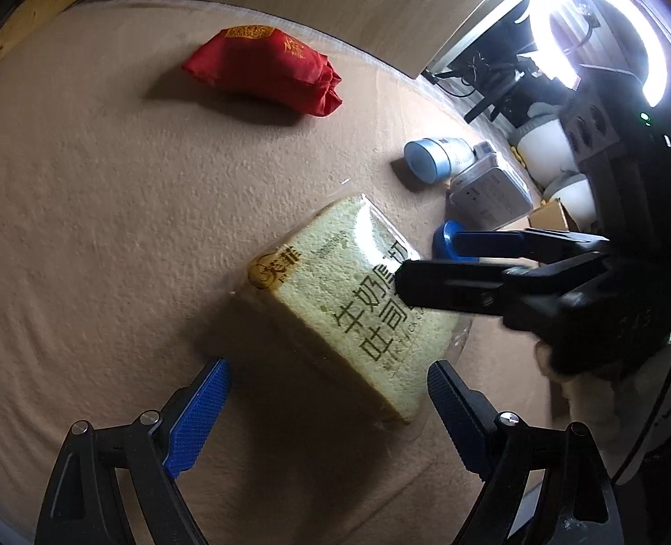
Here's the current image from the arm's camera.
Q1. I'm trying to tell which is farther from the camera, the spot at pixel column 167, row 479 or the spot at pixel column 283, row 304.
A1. spot at pixel column 283, row 304

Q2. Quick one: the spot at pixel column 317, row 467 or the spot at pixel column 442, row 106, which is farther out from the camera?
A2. spot at pixel column 442, row 106

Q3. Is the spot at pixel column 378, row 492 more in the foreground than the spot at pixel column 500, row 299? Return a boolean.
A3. False

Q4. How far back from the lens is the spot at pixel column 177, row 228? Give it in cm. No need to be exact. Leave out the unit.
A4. 13

